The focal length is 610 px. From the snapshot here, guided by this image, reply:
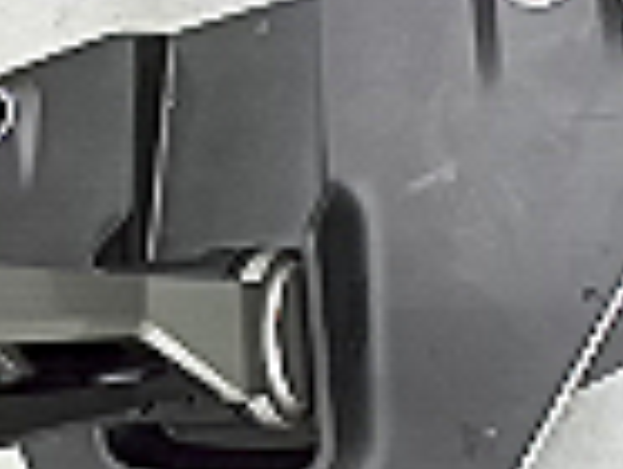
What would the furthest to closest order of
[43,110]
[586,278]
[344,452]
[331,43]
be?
[43,110] > [331,43] > [344,452] > [586,278]

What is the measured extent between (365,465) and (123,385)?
0.611ft

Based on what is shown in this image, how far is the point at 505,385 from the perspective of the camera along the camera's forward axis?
0.387 meters

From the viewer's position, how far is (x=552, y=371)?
37.7cm

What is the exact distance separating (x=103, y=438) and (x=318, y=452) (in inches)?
7.70

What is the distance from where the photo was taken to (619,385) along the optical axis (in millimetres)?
632

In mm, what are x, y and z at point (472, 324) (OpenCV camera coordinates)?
(108, 61, 403)

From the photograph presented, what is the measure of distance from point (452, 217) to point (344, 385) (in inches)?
5.50

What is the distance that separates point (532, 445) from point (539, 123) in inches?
8.39

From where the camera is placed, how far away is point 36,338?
25.1cm

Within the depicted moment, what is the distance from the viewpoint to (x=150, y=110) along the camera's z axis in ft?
1.948

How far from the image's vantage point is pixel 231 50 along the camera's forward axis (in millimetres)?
595

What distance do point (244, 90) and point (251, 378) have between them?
1.000 ft

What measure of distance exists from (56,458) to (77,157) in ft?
0.925

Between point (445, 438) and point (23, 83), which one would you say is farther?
point (23, 83)

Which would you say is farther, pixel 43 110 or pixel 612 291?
pixel 43 110

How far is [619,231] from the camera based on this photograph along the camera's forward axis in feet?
1.237

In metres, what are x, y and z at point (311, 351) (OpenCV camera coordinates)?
(0.000, 0.081, 0.412)

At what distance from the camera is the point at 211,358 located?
34.2 cm

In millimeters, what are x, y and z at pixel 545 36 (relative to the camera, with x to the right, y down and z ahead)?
(162, -136, 416)

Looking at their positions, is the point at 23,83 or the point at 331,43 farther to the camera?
the point at 23,83

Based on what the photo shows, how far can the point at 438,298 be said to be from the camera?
0.415 meters

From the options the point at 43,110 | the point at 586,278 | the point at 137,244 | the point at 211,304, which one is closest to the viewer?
the point at 211,304
